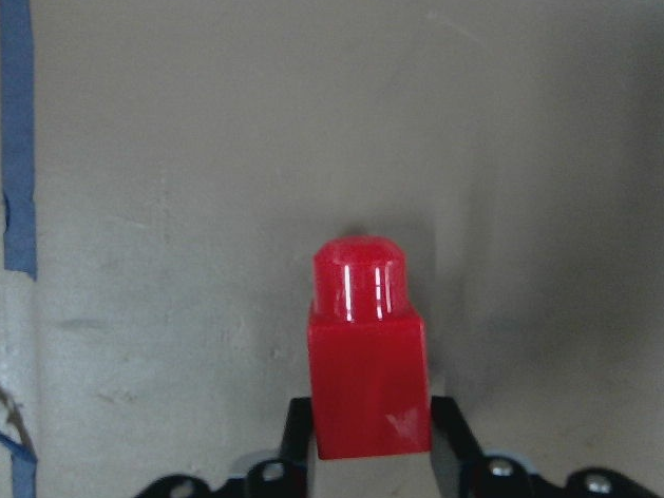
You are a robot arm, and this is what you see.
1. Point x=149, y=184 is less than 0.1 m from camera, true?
no
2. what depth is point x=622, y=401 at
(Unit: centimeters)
16.4
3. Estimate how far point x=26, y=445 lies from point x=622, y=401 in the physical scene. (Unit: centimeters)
20.1
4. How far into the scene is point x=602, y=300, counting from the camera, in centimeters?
15.9
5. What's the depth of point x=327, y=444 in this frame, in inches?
5.2
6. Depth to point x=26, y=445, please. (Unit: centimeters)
16.5
